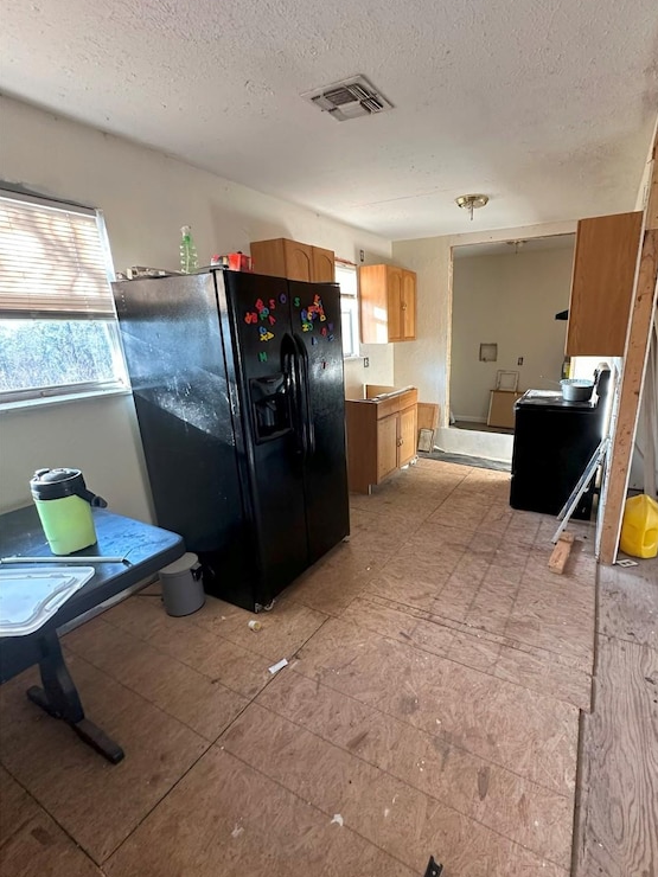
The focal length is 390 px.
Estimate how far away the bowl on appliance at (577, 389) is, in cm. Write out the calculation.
Edges: (560, 390), (593, 390)
Physical span ~ 27.1 cm
Span in pixels = 593 - 560 = 33 px
Depth = focal length * physical span / span in pixels = 390 * 27.1 / 33 = 320.3 cm
